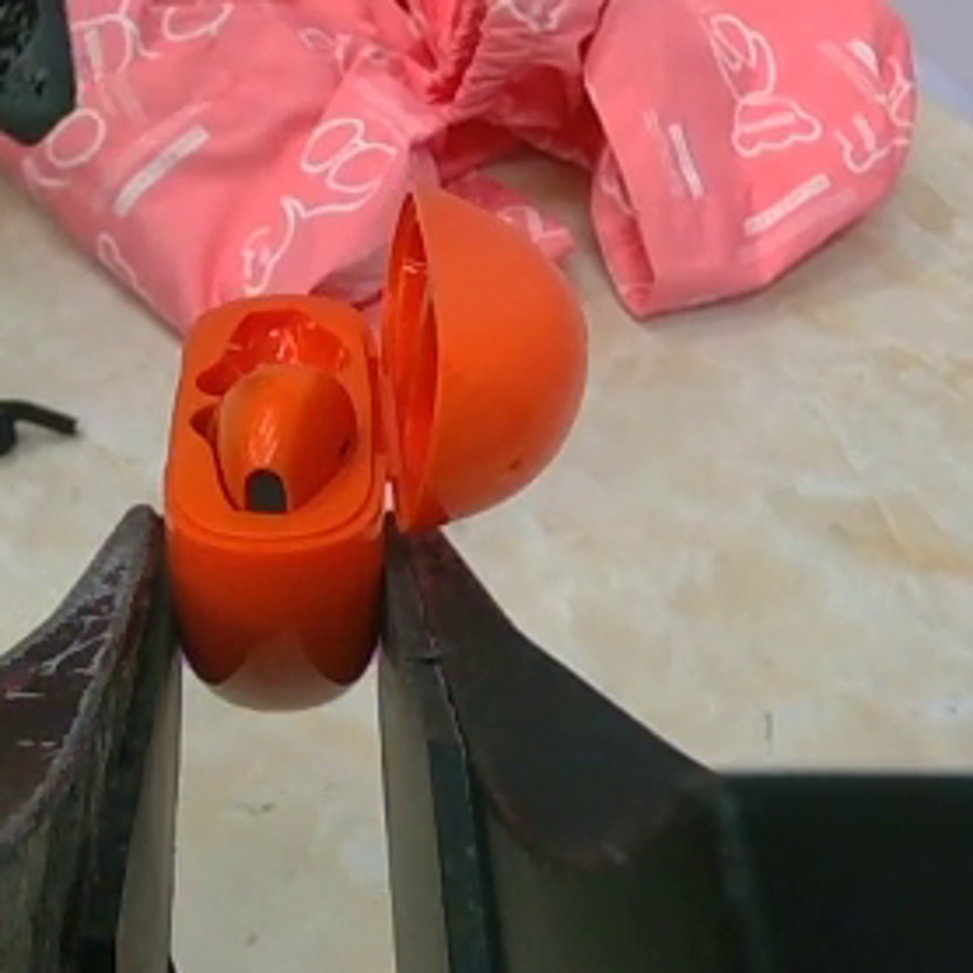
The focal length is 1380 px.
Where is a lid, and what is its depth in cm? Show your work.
Location: (481, 316)
Edges: (383, 357), (586, 357)
Size in the image = 586 - 383 = 203 px
Real size ≈ 1.9 cm
Distance = focal length · real size / size in the image = 1380 · 1.9 / 203 = 12.9 cm
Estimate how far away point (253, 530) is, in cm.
11.8
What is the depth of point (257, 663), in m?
0.12
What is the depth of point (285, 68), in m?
0.46
